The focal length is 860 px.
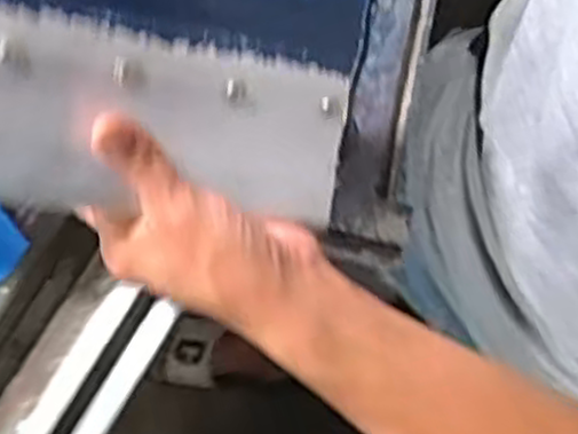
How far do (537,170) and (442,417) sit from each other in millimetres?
158

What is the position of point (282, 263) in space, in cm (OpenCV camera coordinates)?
(-0.4, 2.1, 40.8)

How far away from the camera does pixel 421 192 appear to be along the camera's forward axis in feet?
2.35

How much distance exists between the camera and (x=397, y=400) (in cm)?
40.9

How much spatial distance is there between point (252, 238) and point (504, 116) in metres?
0.20

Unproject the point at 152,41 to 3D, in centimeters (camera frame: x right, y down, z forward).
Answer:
(-6.3, -8.2, 39.3)

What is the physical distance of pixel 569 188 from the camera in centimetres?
46.8

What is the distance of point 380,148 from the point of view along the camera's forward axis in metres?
0.52

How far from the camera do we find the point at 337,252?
519mm

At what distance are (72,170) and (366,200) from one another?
0.19 meters

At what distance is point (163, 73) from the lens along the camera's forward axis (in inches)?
15.67

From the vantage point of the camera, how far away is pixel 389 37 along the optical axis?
1.745 feet

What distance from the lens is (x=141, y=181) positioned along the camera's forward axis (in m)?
0.38

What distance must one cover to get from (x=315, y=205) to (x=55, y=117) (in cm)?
14.0

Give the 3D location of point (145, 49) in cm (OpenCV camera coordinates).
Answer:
(-6.6, -7.8, 39.2)

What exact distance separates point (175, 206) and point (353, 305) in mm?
96

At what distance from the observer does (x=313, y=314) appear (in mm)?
410
